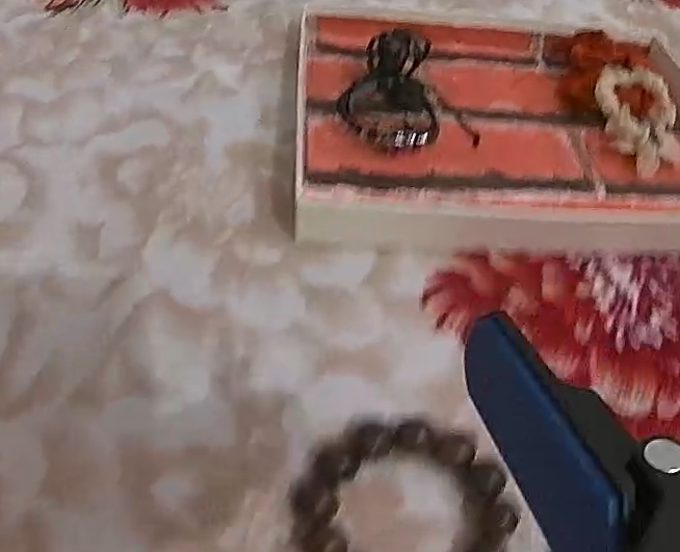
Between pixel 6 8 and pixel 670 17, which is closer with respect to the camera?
pixel 6 8

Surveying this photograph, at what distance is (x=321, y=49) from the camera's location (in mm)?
499

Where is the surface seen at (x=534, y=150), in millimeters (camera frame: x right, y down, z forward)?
(140, -82, 436)

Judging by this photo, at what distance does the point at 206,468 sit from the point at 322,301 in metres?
0.109

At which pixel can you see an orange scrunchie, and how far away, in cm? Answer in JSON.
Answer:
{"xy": [579, 62], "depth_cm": 46.8}

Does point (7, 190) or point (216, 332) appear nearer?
point (216, 332)

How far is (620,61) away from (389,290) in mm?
294

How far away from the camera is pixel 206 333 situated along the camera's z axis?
1.023 feet

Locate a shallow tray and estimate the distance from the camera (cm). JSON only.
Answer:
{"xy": [522, 224], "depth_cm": 34.9}

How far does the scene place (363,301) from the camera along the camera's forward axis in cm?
33.9

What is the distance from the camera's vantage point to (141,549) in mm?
241

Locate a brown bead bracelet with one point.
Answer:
[402, 515]

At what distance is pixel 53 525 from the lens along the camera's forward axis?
0.786 ft

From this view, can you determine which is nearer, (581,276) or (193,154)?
(581,276)

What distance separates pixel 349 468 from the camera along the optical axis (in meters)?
0.278

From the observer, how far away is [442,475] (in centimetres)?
28.2

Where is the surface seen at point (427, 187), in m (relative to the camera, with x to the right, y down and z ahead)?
(0.056, -0.054, 0.401)

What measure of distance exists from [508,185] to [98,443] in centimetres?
29.0

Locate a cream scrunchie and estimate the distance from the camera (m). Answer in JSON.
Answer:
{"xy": [638, 109], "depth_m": 0.446}

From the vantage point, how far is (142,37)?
495 mm

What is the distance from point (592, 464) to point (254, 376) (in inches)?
9.21
